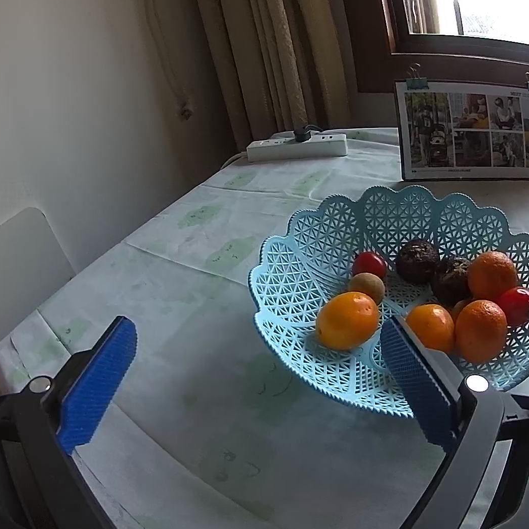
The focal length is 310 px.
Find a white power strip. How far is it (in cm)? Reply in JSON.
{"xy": [324, 145], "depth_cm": 52.5}
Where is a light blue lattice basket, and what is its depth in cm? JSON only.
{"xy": [302, 268], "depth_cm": 24.8}
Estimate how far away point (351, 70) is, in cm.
80.0
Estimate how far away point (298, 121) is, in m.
0.800
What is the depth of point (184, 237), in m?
0.382
